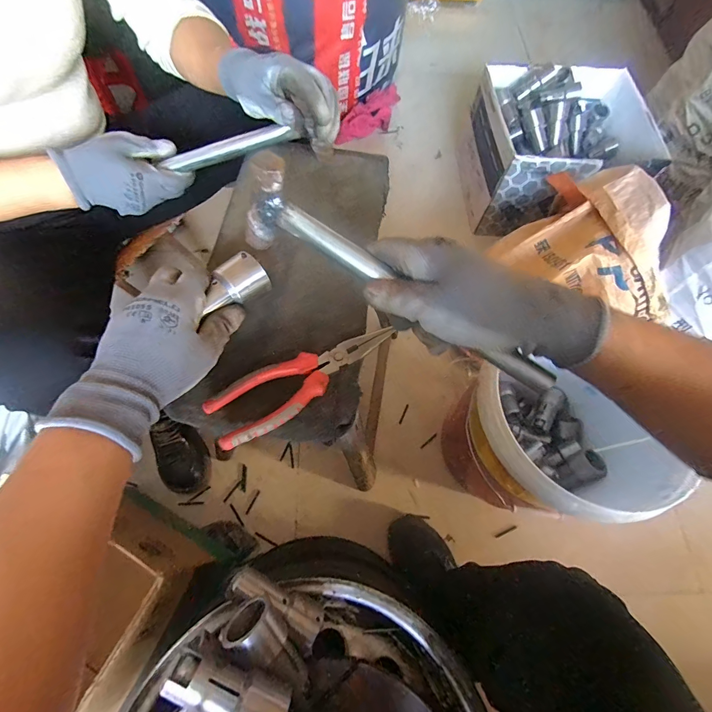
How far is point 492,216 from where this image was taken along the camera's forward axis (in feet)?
3.16

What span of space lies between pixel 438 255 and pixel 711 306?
72.2cm

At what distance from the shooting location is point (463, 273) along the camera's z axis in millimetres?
241

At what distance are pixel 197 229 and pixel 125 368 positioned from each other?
0.81 metres

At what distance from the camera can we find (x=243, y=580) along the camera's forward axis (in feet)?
1.22

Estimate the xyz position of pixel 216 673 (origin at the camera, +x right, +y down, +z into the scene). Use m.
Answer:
(-0.110, 0.249, 0.286)

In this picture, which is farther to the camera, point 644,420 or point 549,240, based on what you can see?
point 549,240

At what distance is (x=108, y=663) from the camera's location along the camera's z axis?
393 mm

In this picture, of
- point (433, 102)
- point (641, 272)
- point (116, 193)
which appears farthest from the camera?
point (433, 102)

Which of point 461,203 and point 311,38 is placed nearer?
point 311,38

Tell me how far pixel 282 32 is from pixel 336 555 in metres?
1.20

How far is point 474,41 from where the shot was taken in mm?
1529

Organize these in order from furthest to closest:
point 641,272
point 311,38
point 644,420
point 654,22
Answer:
point 654,22 > point 311,38 > point 641,272 > point 644,420

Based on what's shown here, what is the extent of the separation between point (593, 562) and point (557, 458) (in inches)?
11.71

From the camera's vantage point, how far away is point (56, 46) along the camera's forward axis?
40.6 centimetres

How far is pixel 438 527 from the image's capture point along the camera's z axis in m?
0.73

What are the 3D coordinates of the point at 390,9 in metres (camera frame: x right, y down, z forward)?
(0.090, -0.900, 0.945)

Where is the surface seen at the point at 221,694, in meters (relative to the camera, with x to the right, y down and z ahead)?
(-0.104, 0.261, 0.281)

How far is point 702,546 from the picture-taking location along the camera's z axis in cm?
67.4

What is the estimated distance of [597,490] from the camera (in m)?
0.62

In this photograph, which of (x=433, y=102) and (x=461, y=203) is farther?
(x=433, y=102)

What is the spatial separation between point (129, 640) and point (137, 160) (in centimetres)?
54.5

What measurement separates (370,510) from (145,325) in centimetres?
61.0
